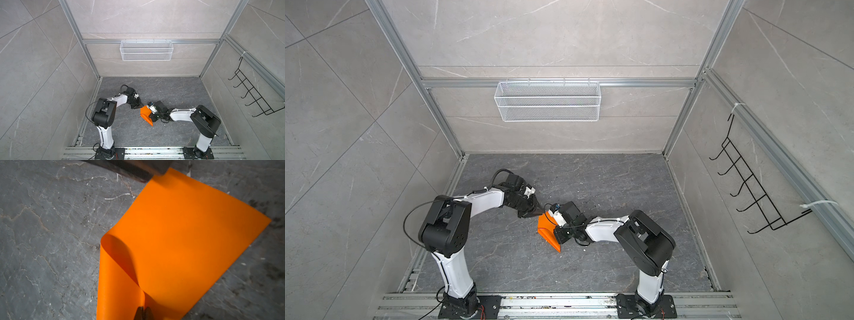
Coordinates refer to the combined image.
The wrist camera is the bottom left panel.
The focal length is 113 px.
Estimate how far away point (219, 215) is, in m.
0.087
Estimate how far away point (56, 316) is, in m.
0.130
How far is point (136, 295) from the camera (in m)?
0.102
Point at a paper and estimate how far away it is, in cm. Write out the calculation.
Location: (181, 230)
Edge pixels: (114, 225), (200, 298)
Size in pixels = √((200 - 114)² + (298 - 225)²) = 113 px
Physical size ≈ 10.0 cm
Depth = focal length × physical size / size in pixels = 113 × 10.0 / 113 = 10.0 cm
